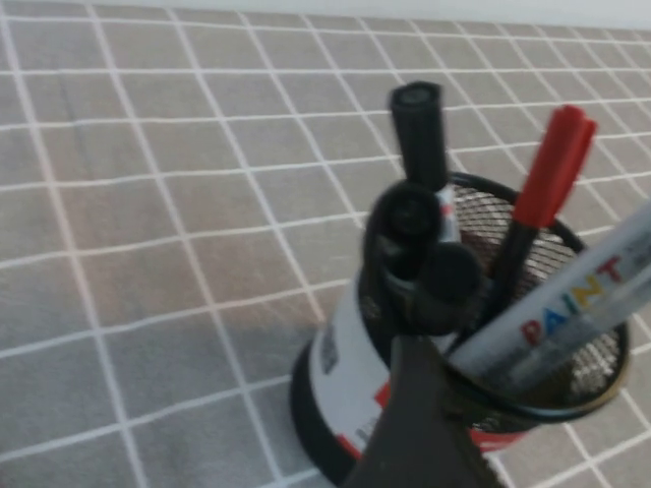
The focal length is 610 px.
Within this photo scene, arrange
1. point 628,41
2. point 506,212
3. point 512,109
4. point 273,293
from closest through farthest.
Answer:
point 506,212
point 273,293
point 512,109
point 628,41

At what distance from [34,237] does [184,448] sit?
0.115m

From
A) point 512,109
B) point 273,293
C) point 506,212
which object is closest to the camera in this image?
point 506,212

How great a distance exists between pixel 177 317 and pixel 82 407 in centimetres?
5.3

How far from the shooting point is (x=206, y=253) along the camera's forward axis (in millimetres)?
292

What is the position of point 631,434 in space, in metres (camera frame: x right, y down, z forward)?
(0.153, 0.090, 0.304)

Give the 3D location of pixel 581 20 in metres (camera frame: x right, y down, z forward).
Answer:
(0.253, -0.224, 0.600)

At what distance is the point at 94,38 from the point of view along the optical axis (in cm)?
36.6

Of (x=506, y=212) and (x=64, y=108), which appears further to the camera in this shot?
(x=64, y=108)

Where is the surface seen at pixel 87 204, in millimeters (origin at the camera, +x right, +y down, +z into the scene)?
(-108, -22, 289)

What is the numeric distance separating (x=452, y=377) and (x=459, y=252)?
4.0 centimetres

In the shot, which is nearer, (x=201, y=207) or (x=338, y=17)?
(x=201, y=207)

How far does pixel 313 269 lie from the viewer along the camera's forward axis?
30.7 cm

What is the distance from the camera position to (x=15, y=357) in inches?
9.21

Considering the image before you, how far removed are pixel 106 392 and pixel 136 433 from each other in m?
0.020

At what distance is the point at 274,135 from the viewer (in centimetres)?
36.2

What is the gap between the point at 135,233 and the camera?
0.942 ft

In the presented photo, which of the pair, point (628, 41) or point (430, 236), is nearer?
point (430, 236)

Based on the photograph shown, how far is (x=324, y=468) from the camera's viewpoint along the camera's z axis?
23.6cm

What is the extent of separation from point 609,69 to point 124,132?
44.8cm

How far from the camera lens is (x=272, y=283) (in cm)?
29.3

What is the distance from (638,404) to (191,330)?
0.751 feet

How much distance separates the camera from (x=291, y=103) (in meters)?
0.387
